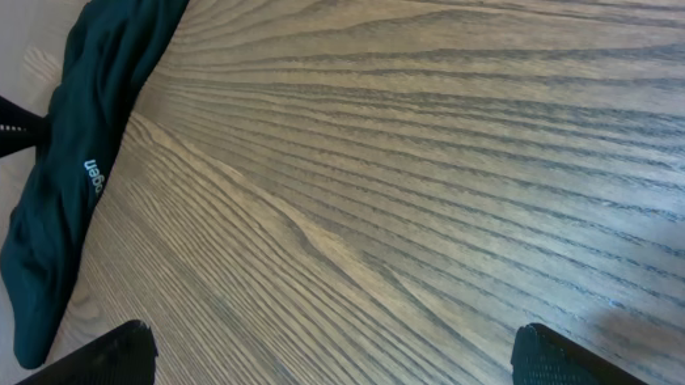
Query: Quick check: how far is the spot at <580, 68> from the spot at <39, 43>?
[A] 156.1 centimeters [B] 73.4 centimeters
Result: [B] 73.4 centimeters
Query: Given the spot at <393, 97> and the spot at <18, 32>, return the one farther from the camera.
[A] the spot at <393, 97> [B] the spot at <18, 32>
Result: [B] the spot at <18, 32>
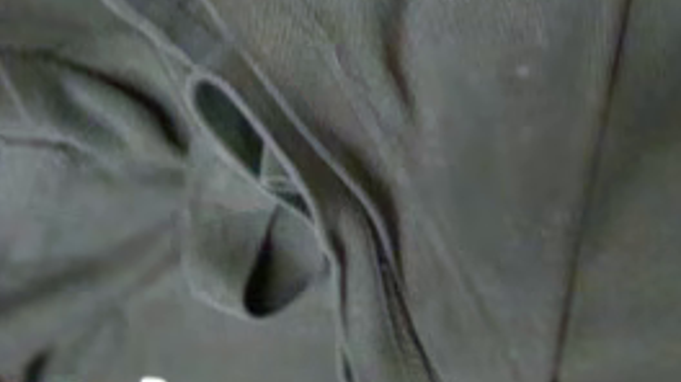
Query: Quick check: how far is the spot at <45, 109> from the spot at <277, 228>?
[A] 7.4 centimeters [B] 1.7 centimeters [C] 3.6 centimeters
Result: [A] 7.4 centimeters
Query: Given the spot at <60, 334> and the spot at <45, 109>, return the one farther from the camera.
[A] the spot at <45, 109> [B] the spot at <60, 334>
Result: [B] the spot at <60, 334>
